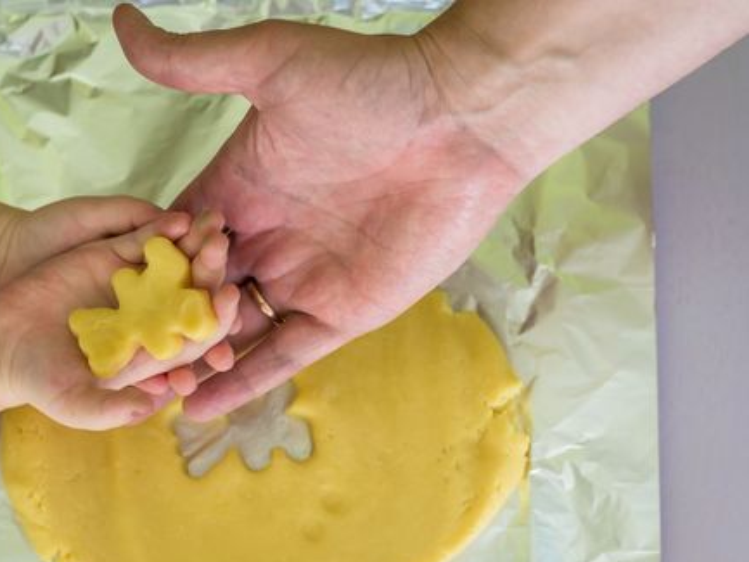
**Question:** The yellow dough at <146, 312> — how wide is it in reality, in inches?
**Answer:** 1.7in.

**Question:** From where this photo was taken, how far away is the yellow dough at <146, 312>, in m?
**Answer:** 0.500m.

